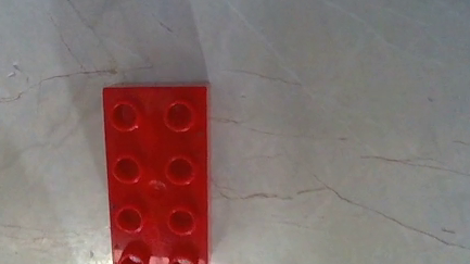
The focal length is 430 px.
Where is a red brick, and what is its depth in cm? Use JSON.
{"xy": [156, 184], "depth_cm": 13.0}
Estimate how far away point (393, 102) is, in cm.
13.5
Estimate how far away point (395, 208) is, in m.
0.142
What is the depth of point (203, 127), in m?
0.125
